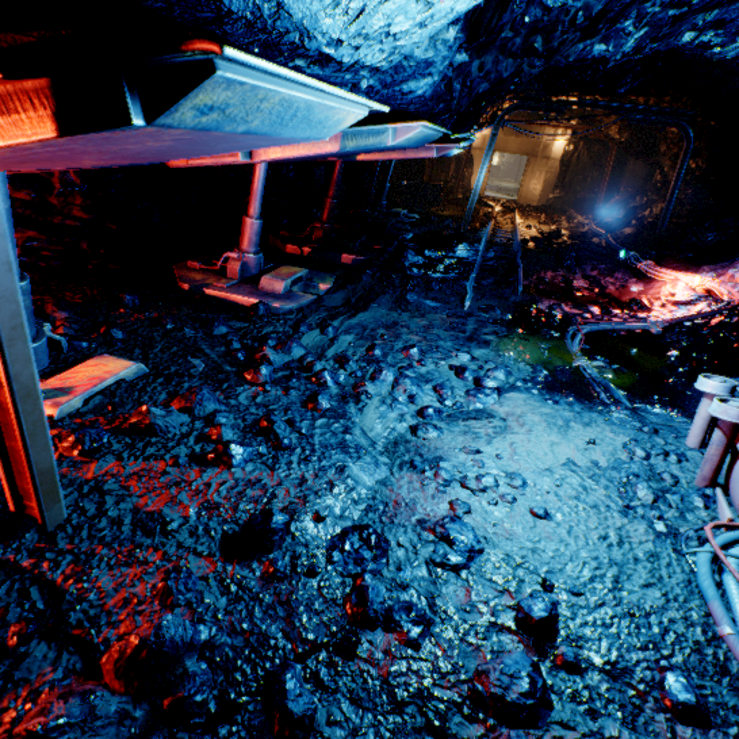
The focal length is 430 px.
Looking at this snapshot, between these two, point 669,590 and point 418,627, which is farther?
point 669,590

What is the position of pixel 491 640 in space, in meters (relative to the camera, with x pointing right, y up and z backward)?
(0.58, -1.29, -2.04)

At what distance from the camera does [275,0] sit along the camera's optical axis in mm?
1350

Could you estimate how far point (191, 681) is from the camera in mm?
1635

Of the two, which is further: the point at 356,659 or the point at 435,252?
the point at 435,252

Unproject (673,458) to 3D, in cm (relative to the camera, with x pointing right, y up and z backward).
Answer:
(250, -73, -360)

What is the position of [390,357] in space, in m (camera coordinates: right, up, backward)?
(0.23, 0.12, -4.80)

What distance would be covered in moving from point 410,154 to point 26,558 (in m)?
6.90

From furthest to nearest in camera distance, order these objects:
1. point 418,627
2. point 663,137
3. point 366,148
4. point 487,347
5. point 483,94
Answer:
point 663,137, point 483,94, point 487,347, point 366,148, point 418,627

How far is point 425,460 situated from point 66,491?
2.26 m

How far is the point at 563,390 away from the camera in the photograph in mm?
4704

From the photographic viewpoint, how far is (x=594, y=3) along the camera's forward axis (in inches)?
182

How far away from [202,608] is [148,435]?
1.30 m

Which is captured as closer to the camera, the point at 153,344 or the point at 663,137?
the point at 153,344

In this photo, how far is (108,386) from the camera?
3.23 meters

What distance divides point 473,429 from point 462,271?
5.70 meters

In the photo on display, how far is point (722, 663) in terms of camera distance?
6.81ft

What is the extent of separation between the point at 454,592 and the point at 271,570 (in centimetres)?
95

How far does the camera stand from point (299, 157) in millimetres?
4729

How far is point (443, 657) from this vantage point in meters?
1.95

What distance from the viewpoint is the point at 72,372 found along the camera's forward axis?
315 centimetres

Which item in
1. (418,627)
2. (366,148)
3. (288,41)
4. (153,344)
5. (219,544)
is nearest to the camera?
(288,41)

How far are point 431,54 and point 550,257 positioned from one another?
864 cm
